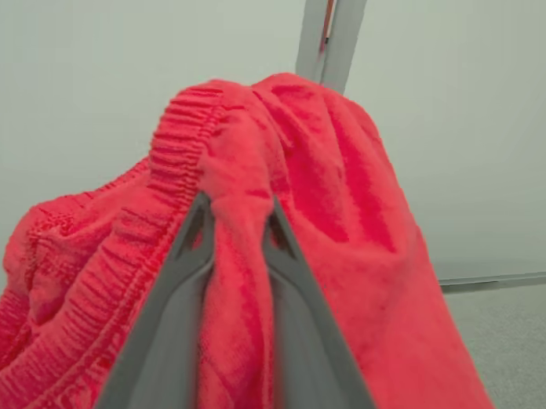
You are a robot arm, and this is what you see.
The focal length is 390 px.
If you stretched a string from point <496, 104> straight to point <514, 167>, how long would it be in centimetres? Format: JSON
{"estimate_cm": 16.2}
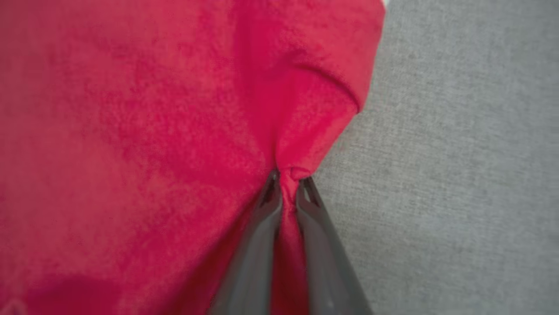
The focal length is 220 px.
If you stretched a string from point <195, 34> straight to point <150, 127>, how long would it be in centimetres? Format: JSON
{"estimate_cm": 5.0}
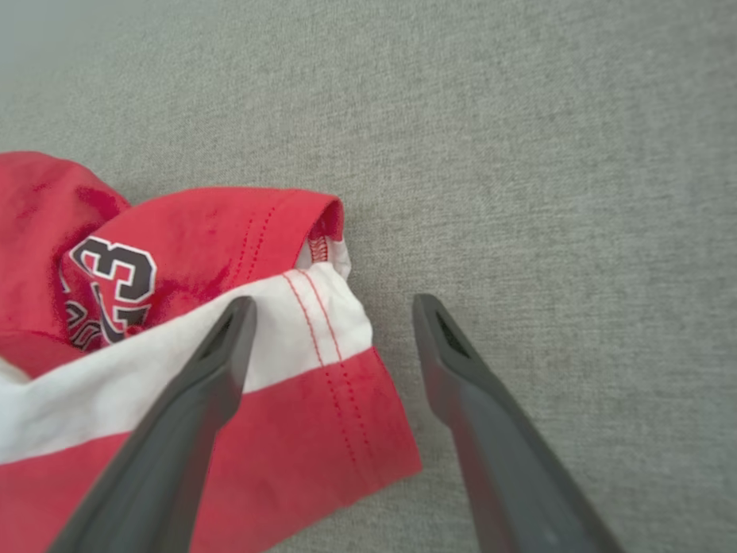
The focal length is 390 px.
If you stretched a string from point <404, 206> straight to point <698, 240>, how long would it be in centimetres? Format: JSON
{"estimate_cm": 8.4}
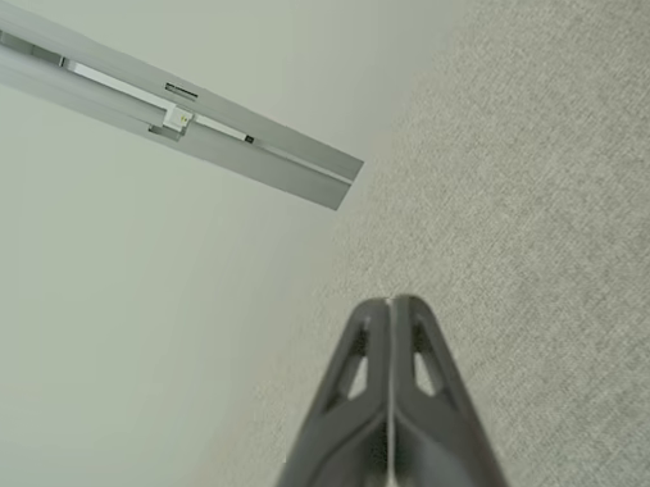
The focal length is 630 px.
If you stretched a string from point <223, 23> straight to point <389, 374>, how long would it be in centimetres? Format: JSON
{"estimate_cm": 66.9}
